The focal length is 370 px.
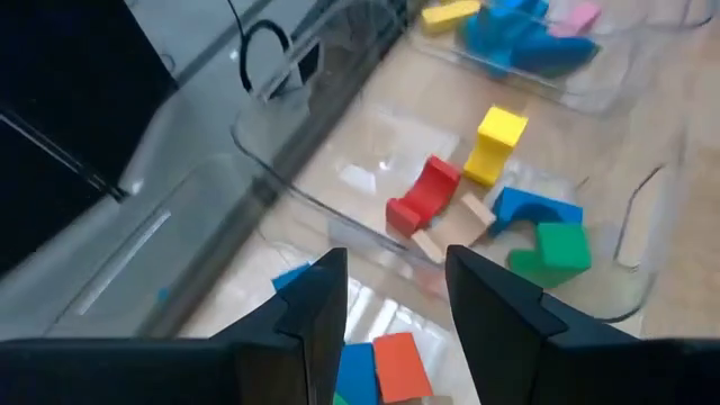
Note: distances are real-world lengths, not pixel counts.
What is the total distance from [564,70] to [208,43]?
73.69 inches

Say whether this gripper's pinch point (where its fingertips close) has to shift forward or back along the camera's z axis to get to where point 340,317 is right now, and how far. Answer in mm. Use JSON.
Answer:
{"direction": "back", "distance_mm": 21}

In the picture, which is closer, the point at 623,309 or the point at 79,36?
the point at 623,309

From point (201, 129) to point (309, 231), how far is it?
4.605ft

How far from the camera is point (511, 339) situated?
0.227ft

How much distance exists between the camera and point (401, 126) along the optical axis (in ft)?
1.191

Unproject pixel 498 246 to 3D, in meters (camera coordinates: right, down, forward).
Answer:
(0.112, 0.033, 0.300)

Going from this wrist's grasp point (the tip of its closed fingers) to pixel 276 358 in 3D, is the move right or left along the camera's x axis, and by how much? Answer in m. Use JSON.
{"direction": "left", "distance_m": 0.021}

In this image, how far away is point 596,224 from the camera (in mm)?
306

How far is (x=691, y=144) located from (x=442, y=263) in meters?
0.277

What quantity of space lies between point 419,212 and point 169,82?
161.1 centimetres

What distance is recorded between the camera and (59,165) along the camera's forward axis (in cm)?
116.9

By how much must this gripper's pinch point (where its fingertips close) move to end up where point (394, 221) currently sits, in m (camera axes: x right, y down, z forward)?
(0.016, -0.007, 0.193)

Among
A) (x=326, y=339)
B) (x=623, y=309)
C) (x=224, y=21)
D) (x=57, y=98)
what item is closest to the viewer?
(x=326, y=339)

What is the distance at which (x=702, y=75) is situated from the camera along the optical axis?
1.229 feet

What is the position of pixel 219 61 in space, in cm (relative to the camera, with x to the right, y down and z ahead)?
(-68.3, -69.3, 173.0)

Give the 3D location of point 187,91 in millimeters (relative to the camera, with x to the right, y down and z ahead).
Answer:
(-793, -518, 1635)

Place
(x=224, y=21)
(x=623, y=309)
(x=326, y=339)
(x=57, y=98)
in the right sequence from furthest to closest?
(x=224, y=21), (x=57, y=98), (x=623, y=309), (x=326, y=339)

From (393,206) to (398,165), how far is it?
69 millimetres

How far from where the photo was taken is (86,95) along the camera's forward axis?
3.911 feet

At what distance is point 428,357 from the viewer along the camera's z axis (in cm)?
26.5

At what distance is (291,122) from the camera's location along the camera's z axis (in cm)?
31.7

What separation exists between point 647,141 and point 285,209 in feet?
1.133

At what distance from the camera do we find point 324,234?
314 millimetres

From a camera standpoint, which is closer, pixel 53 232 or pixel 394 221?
pixel 394 221

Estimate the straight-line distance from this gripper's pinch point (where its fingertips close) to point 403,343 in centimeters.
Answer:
15.6

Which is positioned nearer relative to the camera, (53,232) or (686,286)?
(686,286)
